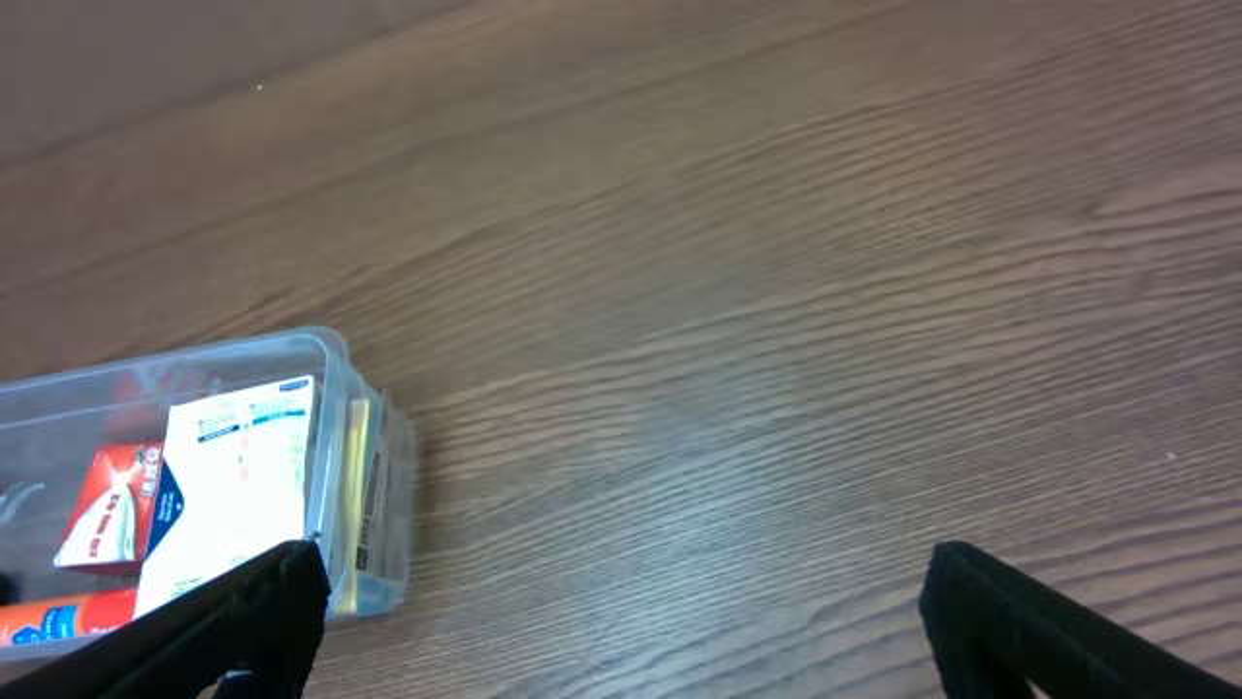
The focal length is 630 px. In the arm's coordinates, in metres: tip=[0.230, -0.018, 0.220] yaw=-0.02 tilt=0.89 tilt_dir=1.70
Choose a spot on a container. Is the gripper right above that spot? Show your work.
Container: pixel (74, 410)
Going straight down, the gripper lands at: (701, 626)
Gap right in the image ≈ -0.341 m
Gap up in the image ≈ 0.107 m
Image right, in the arm's axes = (cos(yaw), sin(yaw)) = (cos(-0.02), sin(-0.02)) = (1.000, -0.020)
Image up, in the arm's axes = (-sin(yaw), cos(yaw)) = (0.020, 1.000)
Move = gap right · image right + gap up · image up = -0.341 · (1.000, -0.020) + 0.107 · (0.020, 1.000) = (-0.339, 0.114) m
Goal = tip + move = (0.230, -0.018) + (-0.339, 0.114) = (-0.109, 0.096) m
Length of the move = √((-0.339)² + 0.114²) = 0.358 m
Lined up (within 0.02 m)? 0.358 ≥ 0.02, so no
